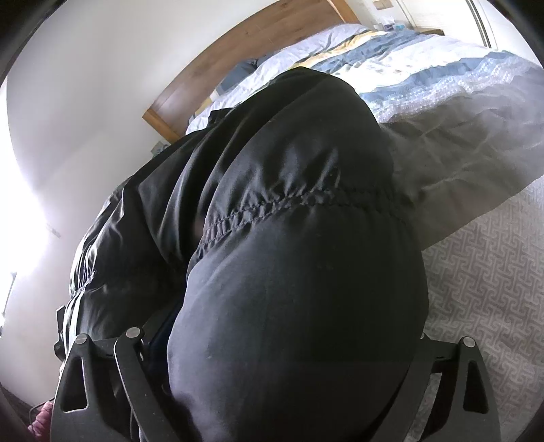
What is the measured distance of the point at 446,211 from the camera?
0.295ft

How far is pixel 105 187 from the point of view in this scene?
1332 mm

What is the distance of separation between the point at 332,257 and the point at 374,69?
0.409m

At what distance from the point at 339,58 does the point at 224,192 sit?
722mm

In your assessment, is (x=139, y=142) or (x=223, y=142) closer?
(x=223, y=142)

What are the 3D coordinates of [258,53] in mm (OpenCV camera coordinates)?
(-121, -1269, 1094)

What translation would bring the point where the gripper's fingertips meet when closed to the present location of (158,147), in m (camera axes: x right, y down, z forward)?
(-1.123, -0.840, 1.542)

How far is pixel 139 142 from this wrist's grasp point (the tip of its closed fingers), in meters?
2.167

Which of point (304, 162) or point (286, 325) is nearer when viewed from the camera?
point (286, 325)

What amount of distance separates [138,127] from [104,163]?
46.1 centimetres

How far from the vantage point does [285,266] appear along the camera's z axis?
0.206ft

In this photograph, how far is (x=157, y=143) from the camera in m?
1.639

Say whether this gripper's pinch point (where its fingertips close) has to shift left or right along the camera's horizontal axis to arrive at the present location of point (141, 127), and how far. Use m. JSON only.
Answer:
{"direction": "left", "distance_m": 1.242}

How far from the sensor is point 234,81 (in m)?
1.147

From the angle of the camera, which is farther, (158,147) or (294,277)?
(158,147)

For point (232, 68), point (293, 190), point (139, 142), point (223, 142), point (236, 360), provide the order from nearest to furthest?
point (236, 360) < point (293, 190) < point (223, 142) < point (232, 68) < point (139, 142)

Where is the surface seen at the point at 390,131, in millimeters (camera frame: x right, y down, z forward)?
(106, -92, 156)

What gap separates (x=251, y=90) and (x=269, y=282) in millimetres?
1262

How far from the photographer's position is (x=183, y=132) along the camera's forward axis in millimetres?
1538

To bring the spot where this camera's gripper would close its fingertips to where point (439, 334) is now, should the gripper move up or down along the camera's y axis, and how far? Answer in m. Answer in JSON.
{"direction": "down", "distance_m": 0.024}

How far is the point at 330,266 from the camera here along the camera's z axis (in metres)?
0.061

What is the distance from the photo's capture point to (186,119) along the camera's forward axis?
1462mm

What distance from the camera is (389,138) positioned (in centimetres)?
15.1

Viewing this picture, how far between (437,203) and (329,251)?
89 millimetres

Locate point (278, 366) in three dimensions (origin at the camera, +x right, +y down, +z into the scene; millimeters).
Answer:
(1, 36, 47)

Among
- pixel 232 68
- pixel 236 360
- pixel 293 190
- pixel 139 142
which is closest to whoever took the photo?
pixel 236 360

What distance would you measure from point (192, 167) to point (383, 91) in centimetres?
25.8
